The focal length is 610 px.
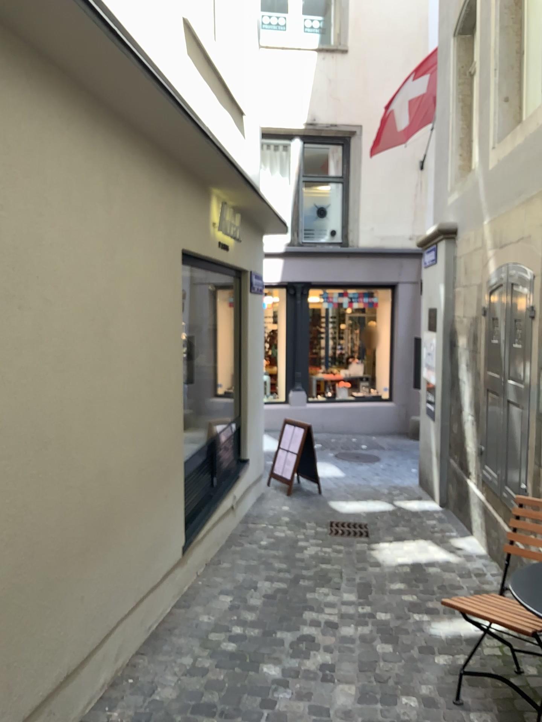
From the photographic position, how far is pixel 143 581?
10.7 feet

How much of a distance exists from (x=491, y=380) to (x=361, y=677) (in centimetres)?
257

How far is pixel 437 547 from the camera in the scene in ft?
16.2

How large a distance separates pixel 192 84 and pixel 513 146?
2243 mm

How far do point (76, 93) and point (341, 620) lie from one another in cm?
309

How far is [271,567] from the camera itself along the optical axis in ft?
14.6

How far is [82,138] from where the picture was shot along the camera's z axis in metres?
2.41

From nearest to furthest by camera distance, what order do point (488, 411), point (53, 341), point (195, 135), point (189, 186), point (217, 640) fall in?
point (53, 341) < point (195, 135) < point (217, 640) < point (189, 186) < point (488, 411)

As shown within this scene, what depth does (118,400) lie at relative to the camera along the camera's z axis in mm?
2840

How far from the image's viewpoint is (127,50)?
6.68 feet

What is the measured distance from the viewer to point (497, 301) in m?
4.61

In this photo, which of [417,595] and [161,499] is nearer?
[161,499]

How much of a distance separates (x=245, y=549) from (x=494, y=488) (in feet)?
6.48

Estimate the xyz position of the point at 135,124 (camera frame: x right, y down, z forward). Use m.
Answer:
(-0.63, -1.08, 2.81)

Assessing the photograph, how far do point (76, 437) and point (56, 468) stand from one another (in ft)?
0.60

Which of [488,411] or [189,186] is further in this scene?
[488,411]

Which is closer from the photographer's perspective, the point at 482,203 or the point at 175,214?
the point at 175,214

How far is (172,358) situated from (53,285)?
1288mm

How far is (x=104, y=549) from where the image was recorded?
2.70 m

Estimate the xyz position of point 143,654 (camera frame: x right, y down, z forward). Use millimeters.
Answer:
(-648, 1494, 3074)

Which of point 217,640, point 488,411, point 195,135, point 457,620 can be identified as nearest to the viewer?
point 195,135

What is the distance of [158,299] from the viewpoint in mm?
3314

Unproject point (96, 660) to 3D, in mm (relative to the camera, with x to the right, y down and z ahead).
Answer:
(-759, 1299, 2623)
